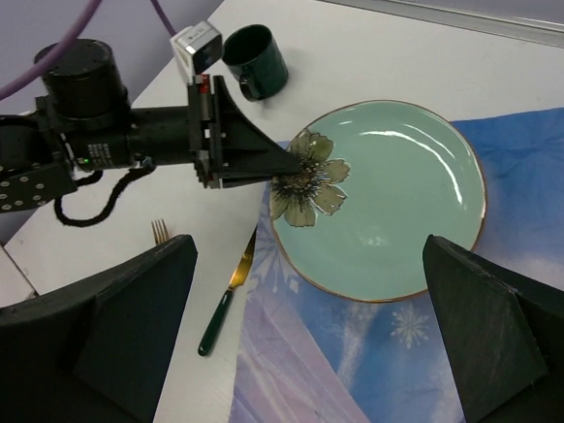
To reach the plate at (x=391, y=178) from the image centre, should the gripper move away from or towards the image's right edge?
towards

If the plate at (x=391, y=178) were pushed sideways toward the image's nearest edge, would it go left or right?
right

